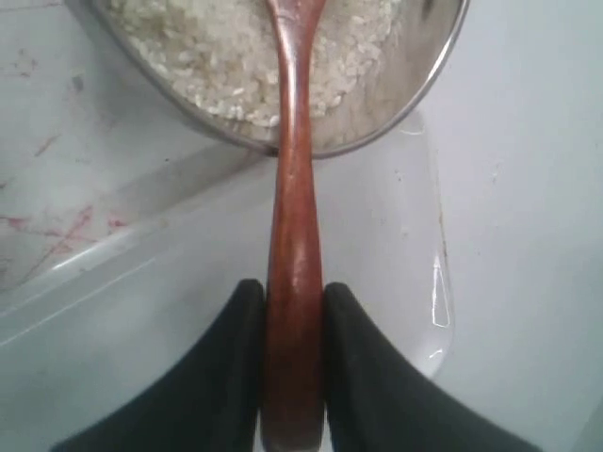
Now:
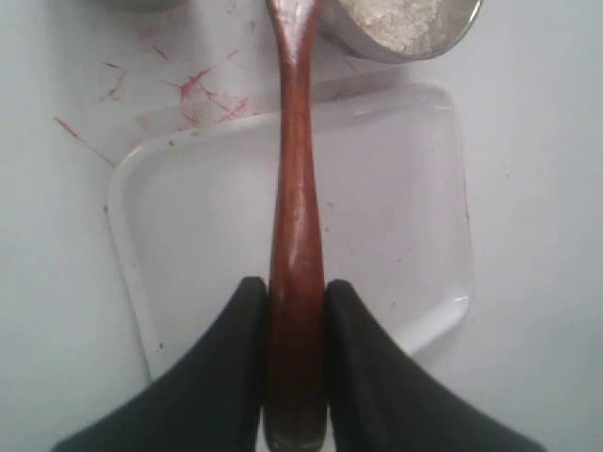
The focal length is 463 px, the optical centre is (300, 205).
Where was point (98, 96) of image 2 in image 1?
out of view
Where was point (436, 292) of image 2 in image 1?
[408, 349]
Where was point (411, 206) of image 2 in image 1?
[372, 263]
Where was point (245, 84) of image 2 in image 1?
[83, 185]
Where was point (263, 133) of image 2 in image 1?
[130, 248]
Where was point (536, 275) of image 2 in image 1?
[527, 280]
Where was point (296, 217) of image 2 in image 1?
moved
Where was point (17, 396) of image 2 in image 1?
out of view
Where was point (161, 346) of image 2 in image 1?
out of view
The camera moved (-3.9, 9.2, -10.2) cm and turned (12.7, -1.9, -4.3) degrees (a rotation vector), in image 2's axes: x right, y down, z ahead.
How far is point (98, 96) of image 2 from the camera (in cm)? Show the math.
In image 1: out of view, so can't triangulate
Estimated depth ≈ 22.0 cm
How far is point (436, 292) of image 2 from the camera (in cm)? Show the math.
In image 1: (408, 349)
Lens distortion: small
Corrected for the turn = (408, 349) rotated by (-12.7, 1.9, 4.3) degrees = (420, 484)
Shift in y = 484 − 292 = 192 px
Pixels from centre = 484 − 205 = 279 px
Depth = (focal length × move down − pixels from centre × move ahead) / shift = (463 × 9.2 − 279 × (-10.2)) / 192 = (4259.6 − (-2845.8)) / 192 = 7105.4 / 192 = 37.0 cm
